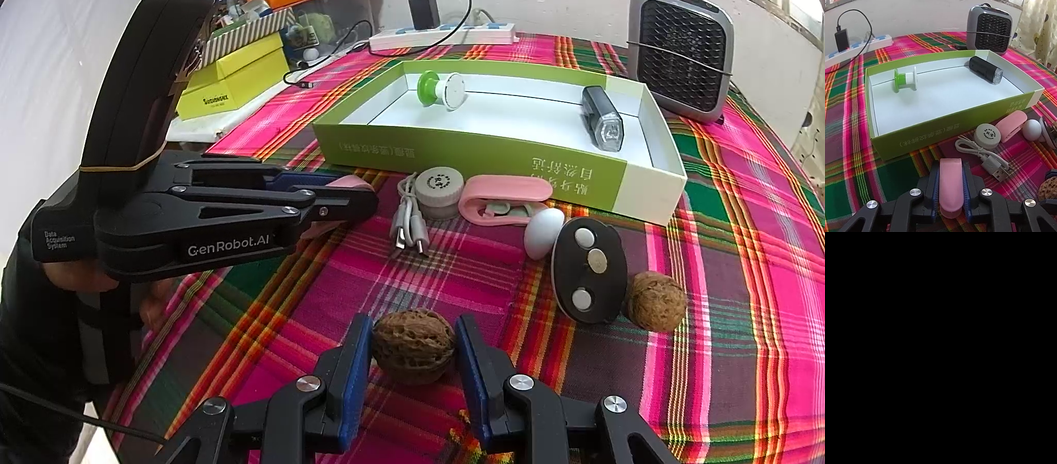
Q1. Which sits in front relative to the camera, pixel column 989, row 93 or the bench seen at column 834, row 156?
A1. The bench seen at column 834, row 156.

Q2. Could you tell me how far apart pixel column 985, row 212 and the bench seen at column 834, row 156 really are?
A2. Around 15.8 cm.

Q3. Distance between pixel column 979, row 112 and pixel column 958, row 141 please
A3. Around 3.5 cm.

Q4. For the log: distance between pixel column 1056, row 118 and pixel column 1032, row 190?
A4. Around 14.9 cm.

